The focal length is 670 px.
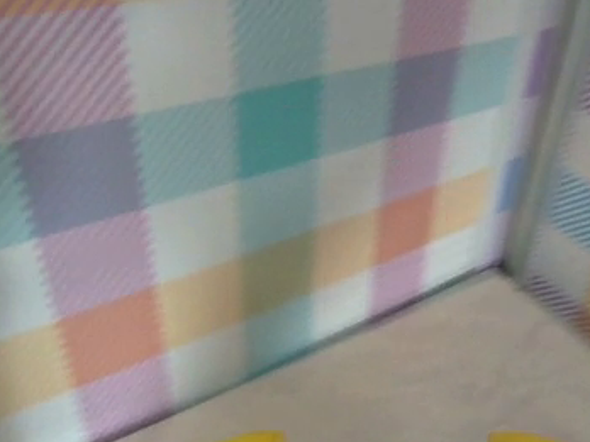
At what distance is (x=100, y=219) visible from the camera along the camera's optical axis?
569mm

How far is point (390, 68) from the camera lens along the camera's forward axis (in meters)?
0.650

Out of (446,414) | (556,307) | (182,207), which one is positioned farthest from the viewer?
(556,307)

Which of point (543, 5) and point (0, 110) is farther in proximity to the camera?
point (543, 5)

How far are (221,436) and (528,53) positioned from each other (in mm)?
546

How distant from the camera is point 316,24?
576mm

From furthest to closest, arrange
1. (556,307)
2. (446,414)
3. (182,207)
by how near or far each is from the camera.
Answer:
(556,307), (446,414), (182,207)

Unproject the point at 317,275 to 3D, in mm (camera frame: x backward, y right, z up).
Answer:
(-751, 27, -61)

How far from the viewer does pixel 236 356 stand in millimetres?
747

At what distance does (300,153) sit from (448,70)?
0.190m

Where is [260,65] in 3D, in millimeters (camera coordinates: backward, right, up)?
(-570, -28, 132)

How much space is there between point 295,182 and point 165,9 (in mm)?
220

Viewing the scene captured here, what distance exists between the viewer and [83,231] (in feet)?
1.859

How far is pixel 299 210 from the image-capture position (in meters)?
0.685

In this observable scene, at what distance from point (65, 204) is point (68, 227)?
2.3 centimetres

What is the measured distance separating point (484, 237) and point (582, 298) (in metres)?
0.159

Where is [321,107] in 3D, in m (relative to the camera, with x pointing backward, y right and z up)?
(-0.629, 0.026, 0.107)

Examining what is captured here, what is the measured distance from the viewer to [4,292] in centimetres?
55.8

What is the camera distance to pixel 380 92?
0.660 meters

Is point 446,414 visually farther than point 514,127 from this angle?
No

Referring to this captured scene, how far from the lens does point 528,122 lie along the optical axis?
2.698ft

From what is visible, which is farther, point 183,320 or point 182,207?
point 183,320

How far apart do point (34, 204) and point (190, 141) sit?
0.129 meters
